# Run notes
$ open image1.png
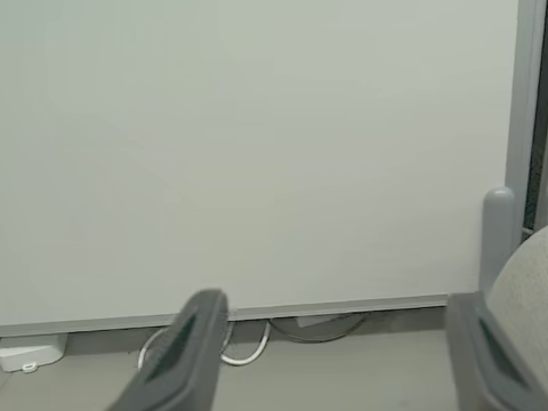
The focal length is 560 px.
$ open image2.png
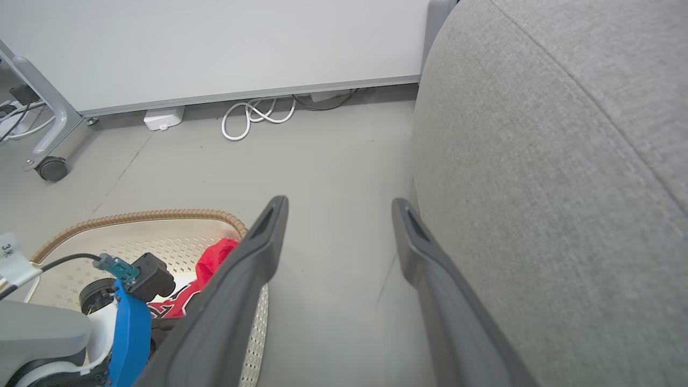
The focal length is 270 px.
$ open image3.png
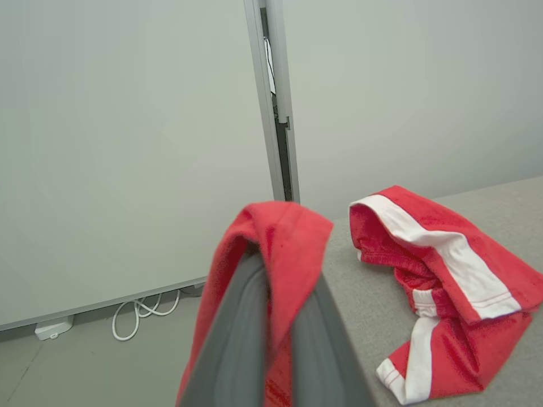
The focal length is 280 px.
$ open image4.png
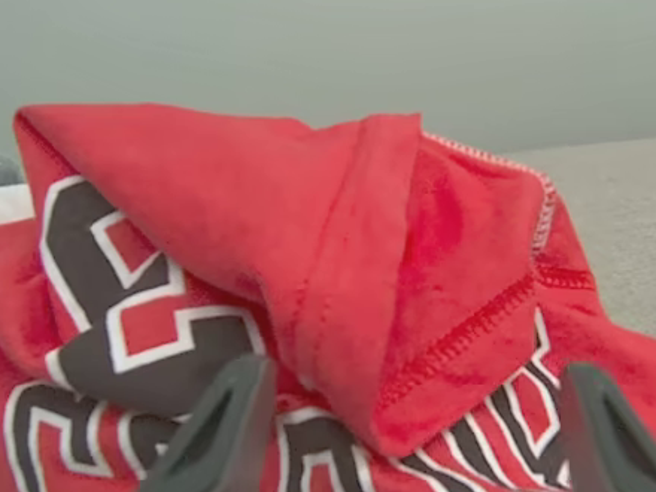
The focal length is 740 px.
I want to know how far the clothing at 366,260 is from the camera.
Approximately 136 mm
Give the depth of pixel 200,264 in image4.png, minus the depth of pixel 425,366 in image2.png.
-179 mm
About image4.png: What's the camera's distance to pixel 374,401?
Approximately 128 mm
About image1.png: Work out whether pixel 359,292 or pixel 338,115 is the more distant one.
Pixel 359,292
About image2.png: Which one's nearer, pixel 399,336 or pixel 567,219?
Pixel 567,219
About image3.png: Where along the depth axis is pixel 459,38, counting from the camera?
Approximately 649 mm
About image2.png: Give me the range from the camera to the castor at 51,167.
Approximately 606 mm
